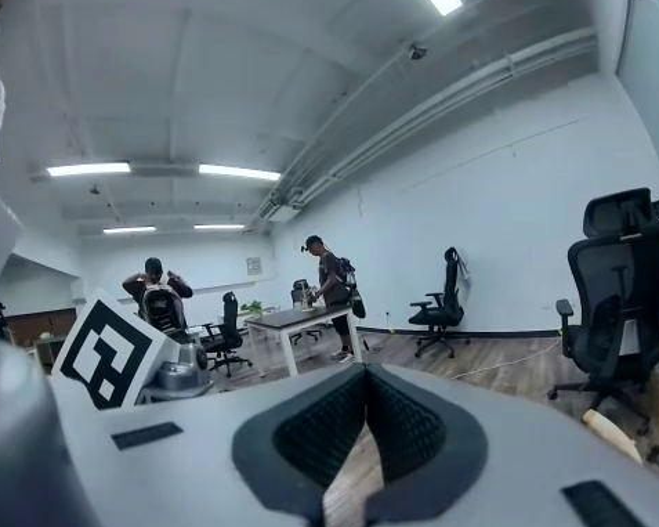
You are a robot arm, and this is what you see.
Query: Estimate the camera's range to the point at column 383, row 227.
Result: 3.12 m
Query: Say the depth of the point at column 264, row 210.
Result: 5.05 m
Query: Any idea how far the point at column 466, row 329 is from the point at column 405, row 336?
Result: 0.93 m
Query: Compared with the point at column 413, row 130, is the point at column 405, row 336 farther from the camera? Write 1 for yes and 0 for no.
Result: 1
